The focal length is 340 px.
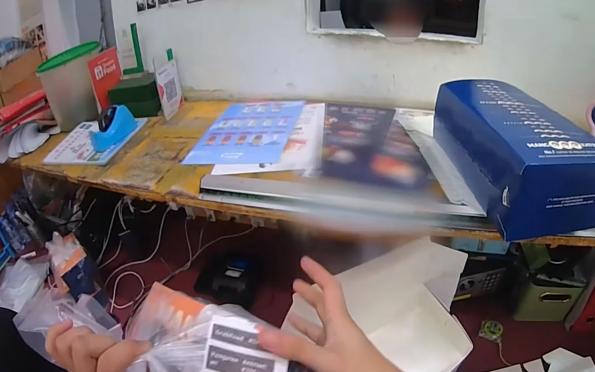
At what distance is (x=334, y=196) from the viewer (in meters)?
0.515

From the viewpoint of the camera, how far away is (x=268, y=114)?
31.11 inches

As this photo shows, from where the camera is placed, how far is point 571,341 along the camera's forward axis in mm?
576

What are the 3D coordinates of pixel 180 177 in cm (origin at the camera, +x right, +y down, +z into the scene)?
(-22.4, -1.6, 61.3)

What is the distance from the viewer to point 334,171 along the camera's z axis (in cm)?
57.1

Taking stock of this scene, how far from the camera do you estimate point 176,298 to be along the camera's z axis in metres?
0.278

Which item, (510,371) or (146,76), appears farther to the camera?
(146,76)

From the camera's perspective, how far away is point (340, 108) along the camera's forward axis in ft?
2.594

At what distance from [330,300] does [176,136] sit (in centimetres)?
63.6

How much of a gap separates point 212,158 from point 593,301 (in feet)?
3.104

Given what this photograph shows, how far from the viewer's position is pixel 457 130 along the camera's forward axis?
0.478 m

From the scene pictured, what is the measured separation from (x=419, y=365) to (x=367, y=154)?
0.372 m

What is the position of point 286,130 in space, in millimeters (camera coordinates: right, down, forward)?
(-26, -119, 718)

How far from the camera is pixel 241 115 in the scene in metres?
0.808

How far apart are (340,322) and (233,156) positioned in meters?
0.465

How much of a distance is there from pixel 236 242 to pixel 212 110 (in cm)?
37.4

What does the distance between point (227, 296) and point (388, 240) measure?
0.523 meters

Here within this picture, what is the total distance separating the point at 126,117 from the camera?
2.610ft

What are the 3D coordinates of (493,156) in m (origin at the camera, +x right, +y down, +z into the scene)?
(0.238, -0.037, 0.362)
